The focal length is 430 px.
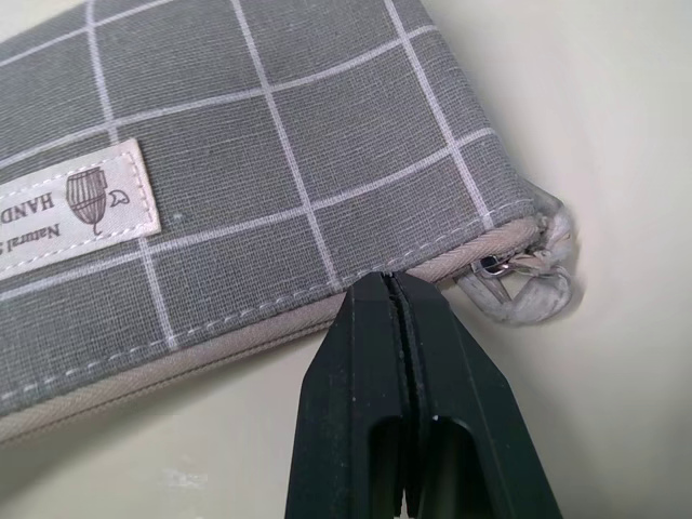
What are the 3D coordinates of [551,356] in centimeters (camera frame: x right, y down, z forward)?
(4.9, 2.3, 9.9)

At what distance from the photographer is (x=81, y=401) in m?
0.088

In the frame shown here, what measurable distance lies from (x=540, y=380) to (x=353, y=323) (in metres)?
0.053

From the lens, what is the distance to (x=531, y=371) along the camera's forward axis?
0.322 feet

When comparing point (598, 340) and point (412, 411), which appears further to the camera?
point (598, 340)

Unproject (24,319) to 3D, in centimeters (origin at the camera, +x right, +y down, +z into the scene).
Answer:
(-6.9, 1.3, 9.2)

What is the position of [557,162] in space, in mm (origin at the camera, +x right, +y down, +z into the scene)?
(58, -26, 113)

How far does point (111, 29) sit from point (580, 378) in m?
0.149

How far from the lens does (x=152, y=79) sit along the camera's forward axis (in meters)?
0.107

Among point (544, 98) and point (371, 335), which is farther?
point (544, 98)

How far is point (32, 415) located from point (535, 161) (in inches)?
5.29

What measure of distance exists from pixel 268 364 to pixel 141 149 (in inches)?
2.37

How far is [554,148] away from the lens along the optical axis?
114mm

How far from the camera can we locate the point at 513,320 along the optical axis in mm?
98

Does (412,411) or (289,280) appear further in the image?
(289,280)

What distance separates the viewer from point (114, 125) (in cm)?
10.4

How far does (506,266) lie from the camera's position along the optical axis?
0.098m

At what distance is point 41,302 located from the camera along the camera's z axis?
0.303ft

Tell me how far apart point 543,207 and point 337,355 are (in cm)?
7.0

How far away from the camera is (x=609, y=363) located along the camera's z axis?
95 mm

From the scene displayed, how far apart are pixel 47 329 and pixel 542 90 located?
139 millimetres
